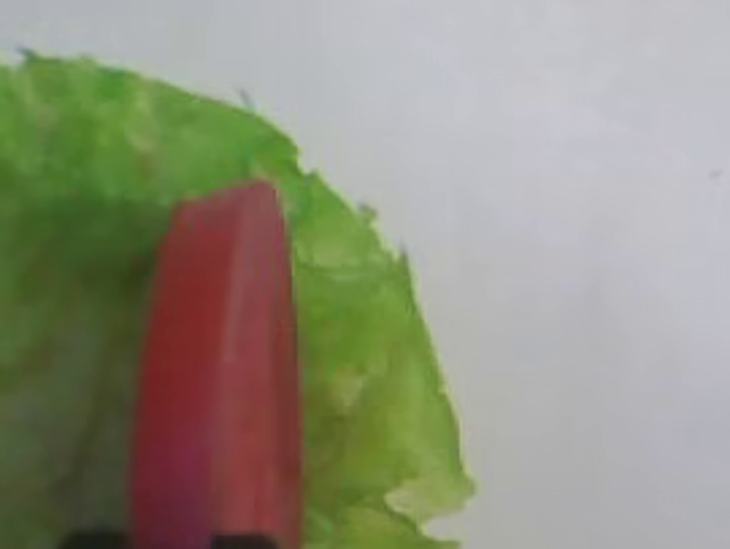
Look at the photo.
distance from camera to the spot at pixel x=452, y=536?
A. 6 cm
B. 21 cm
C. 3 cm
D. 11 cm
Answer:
B
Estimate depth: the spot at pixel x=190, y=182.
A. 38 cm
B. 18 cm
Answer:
B
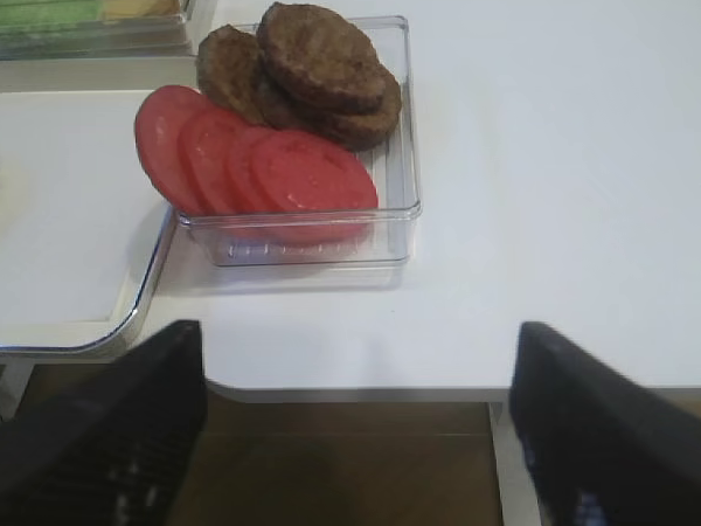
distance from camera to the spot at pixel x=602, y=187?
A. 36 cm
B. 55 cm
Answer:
A
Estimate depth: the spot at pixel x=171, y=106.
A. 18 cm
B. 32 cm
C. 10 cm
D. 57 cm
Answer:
B
